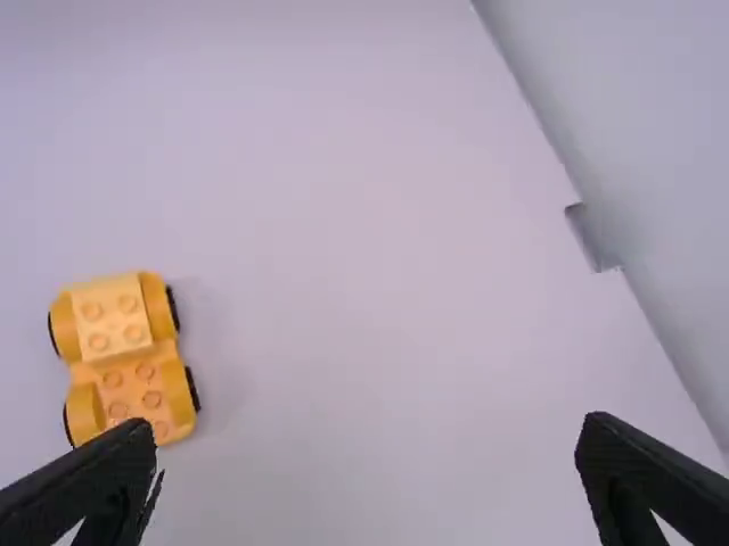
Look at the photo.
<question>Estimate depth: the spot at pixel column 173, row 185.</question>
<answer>The camera sees the spot at pixel column 173, row 185 at a depth of 29.8 cm.</answer>
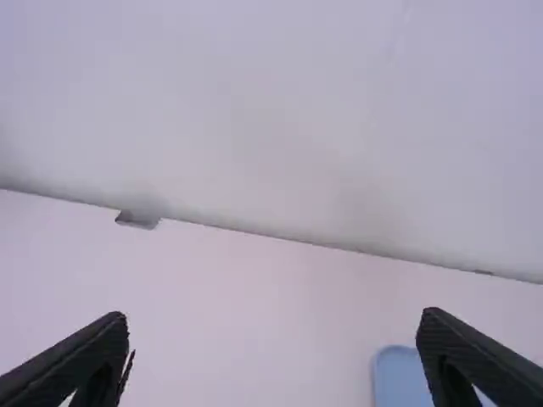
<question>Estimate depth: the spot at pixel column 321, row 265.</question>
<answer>The camera sees the spot at pixel column 321, row 265 at a depth of 50.9 cm.</answer>
